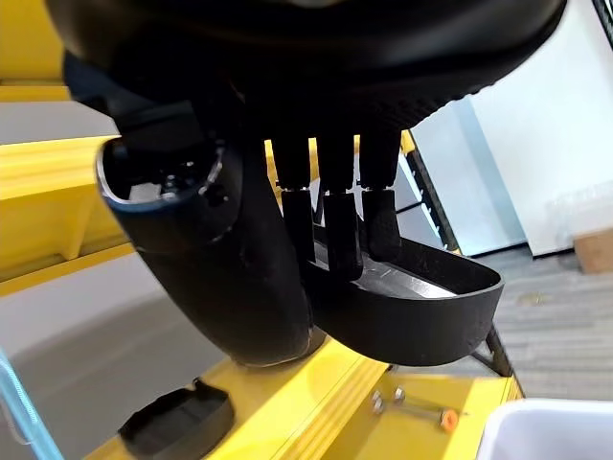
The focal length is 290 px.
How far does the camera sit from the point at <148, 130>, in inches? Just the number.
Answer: 2.2
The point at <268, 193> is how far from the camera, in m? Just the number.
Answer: 0.071
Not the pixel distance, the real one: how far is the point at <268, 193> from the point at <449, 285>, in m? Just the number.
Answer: 0.132
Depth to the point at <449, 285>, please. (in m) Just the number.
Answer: 0.161
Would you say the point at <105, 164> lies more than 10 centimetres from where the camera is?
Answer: No.
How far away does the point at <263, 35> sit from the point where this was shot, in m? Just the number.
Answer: 0.046
